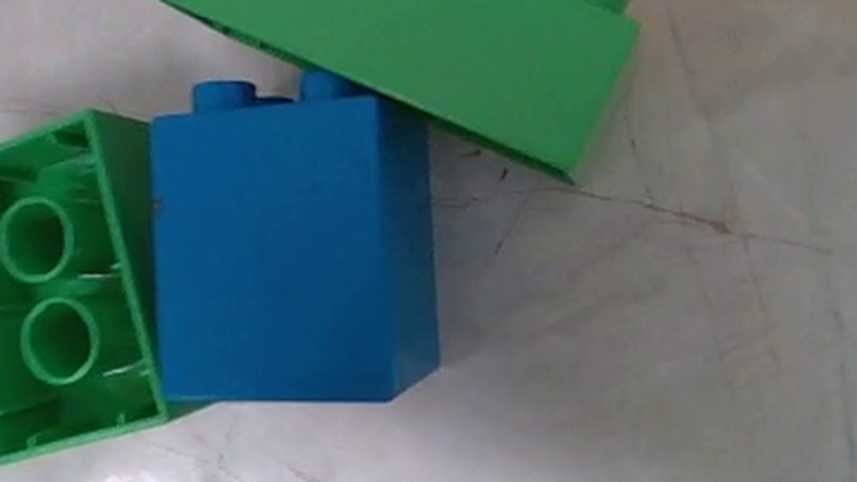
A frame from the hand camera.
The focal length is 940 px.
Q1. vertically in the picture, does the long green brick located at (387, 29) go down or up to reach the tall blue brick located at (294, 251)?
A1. down

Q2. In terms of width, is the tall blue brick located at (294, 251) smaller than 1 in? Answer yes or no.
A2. No.

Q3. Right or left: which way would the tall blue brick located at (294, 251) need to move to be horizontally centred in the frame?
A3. right

